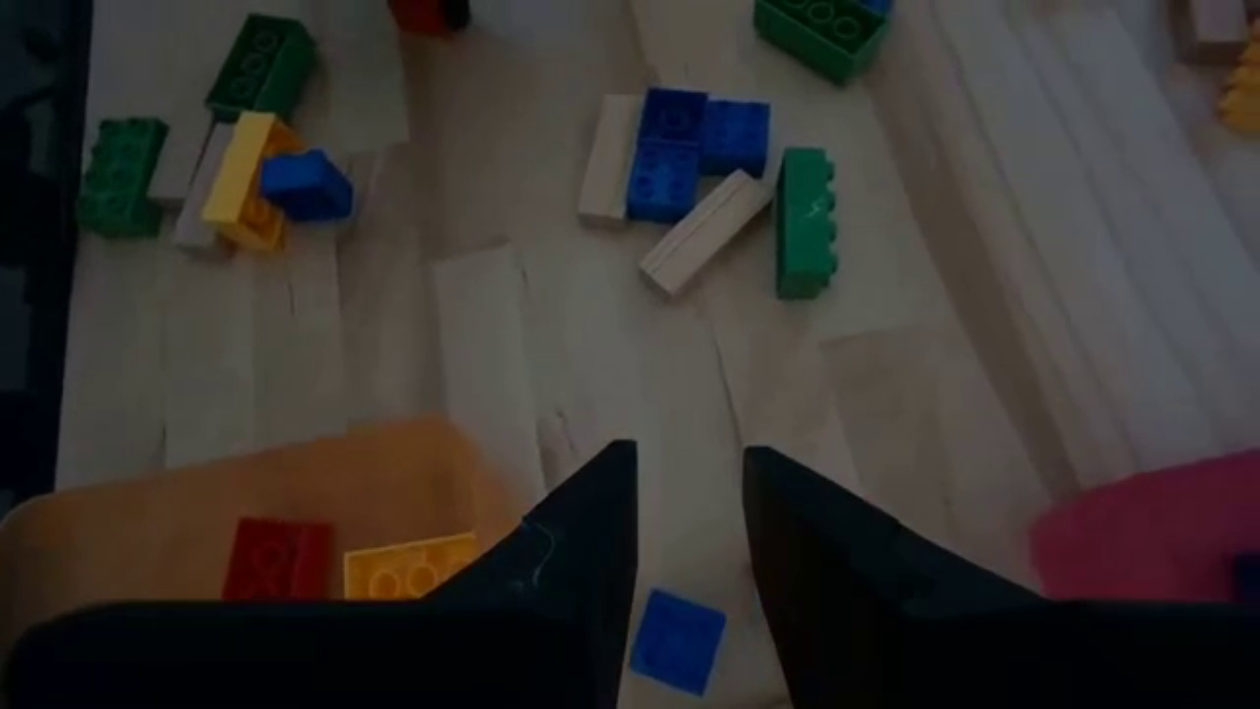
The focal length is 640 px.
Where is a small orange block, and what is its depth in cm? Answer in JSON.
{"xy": [396, 572], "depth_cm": 26.2}
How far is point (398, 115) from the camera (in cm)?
36.3
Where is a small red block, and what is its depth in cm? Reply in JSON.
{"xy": [282, 550], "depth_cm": 26.9}
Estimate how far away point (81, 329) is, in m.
0.337
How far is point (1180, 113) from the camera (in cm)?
32.7
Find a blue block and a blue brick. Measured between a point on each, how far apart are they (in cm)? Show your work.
Blue block: at (304, 186), depth ≈ 31.7 cm
Blue brick: at (680, 629), depth ≈ 25.6 cm
Difference in the image plane ≈ 26.6 cm
Depth difference = 31.7 - 25.6 = 6.1 cm
Total distance = sqrt(difference in the image plane^2 + depth difference^2) = sqrt(26.6^2 + 6.1^2) = 27.3 cm
